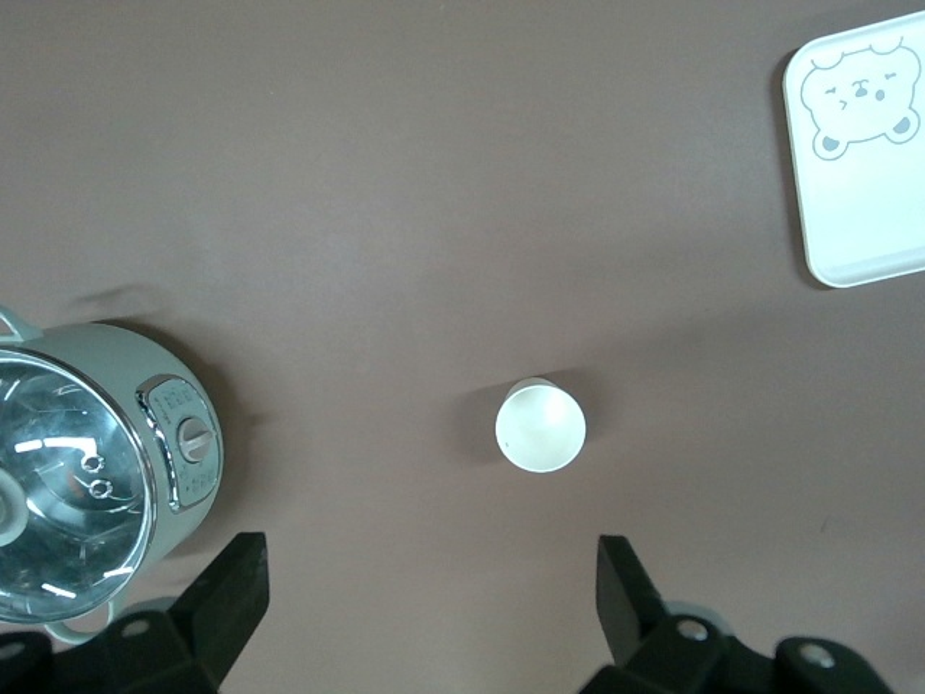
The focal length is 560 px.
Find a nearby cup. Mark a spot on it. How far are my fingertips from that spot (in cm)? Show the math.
Where the fingertips would meet: pixel (431, 565), depth ≈ 16.4 cm
Nearby cup: pixel (541, 425), depth ≈ 48.8 cm
Ahead = object depth - fingertip depth = 48.8 - 16.4 = 32.4 cm
Right of the fingertips ≈ 7.5 cm
Down from the fingertips ≈ 0.1 cm
Straight-line distance = √(ahead² + right² + down²) = √(32.4² + 7.5² + 0.1²) = 33.3 cm
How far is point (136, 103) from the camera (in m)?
0.532
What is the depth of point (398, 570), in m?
0.601
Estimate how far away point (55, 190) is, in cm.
55.0
